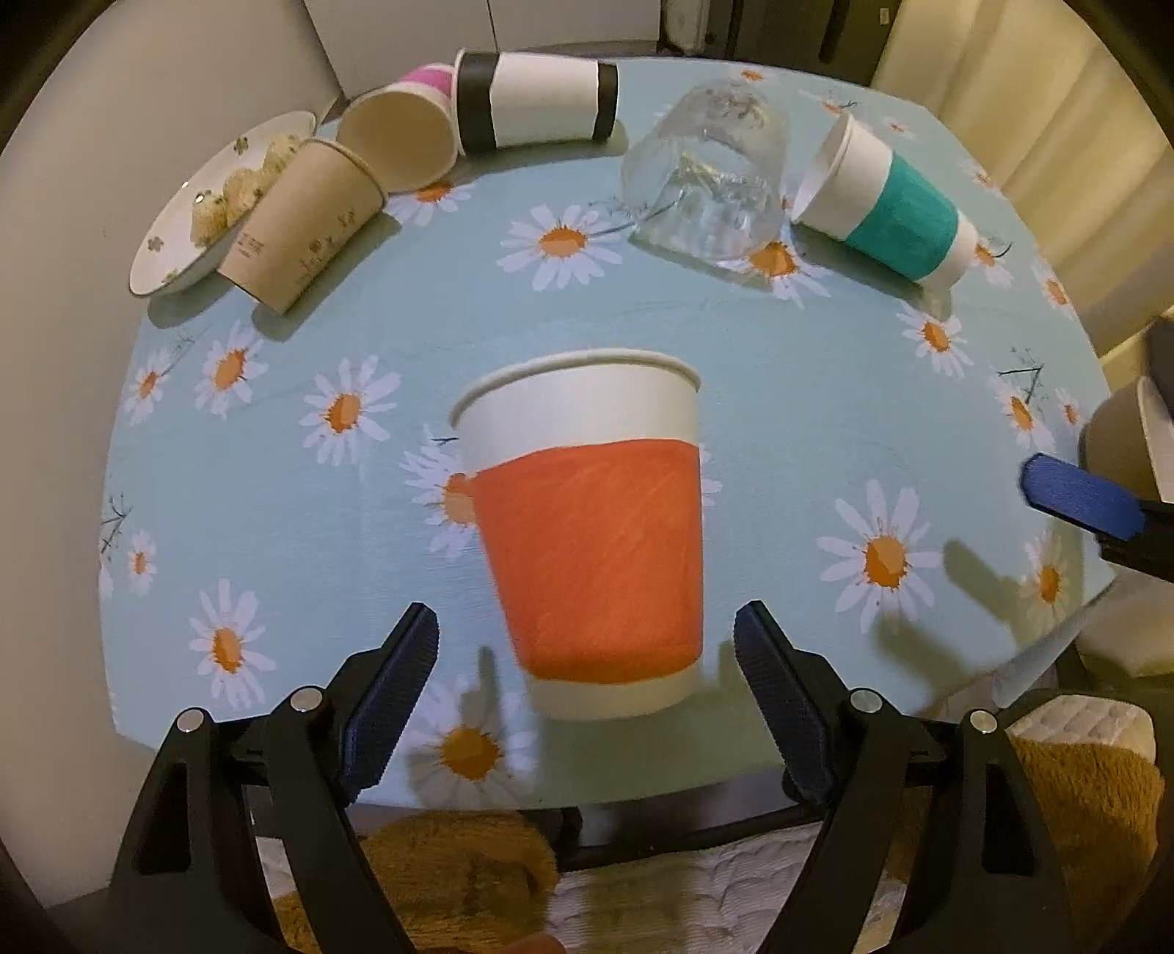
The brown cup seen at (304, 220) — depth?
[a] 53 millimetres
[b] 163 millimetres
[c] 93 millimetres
b

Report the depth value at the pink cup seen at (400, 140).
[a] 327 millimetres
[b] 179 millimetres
b

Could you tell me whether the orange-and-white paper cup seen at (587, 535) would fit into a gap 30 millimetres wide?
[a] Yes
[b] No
b

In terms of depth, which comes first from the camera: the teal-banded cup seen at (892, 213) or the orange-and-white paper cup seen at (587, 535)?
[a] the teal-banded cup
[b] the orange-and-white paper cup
b

